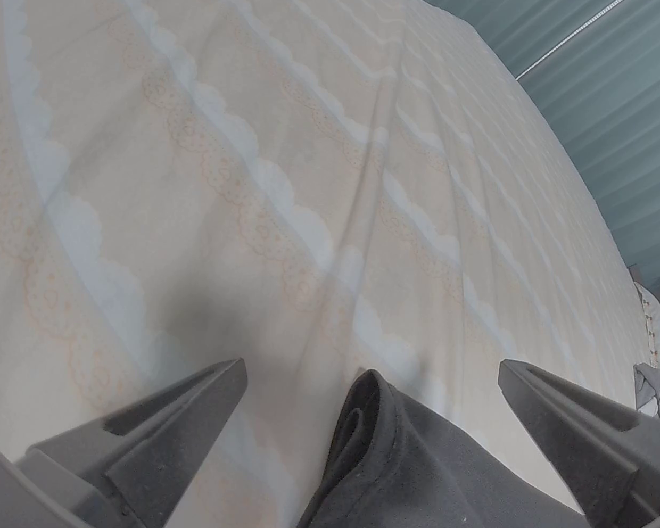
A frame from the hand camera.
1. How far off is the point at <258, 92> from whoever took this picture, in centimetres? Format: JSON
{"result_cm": 13.7}
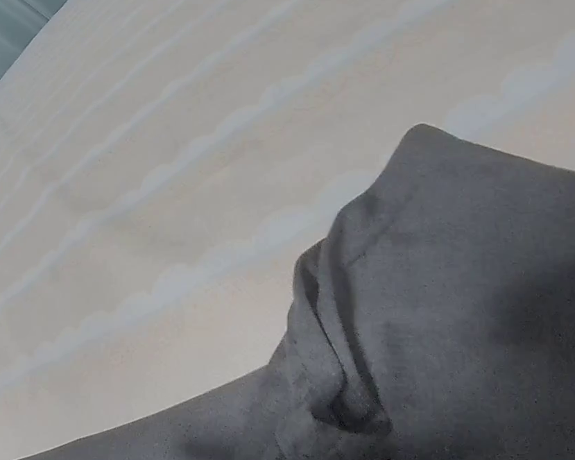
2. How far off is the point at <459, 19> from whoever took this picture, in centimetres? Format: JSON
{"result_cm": 16.1}
